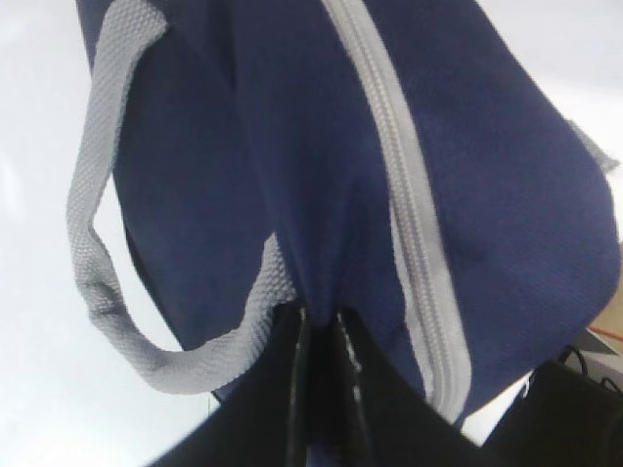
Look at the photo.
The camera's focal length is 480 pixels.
Measured from the camera, the surface at (295, 358) is 0.092 m away.
From the viewpoint of this photo, the surface at (72, 450) is 0.320 m away.
distance from the surface at (295, 358) to the surface at (29, 327) is roughly 0.310 m
The camera is separated from the surface at (163, 330) by 0.336 m.
The surface at (72, 450) lies at a distance from the surface at (19, 218) of about 0.164 m.
The vector from the surface at (163, 330) to the surface at (383, 418) has a length of 0.288 m.
